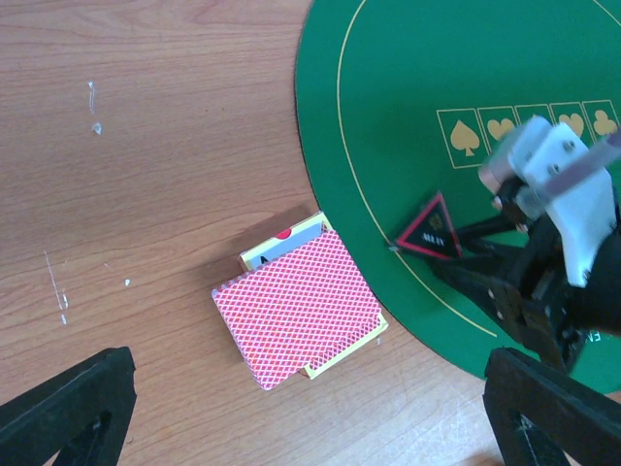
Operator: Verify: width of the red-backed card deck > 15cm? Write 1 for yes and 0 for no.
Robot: 0
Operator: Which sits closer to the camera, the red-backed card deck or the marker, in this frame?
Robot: The red-backed card deck
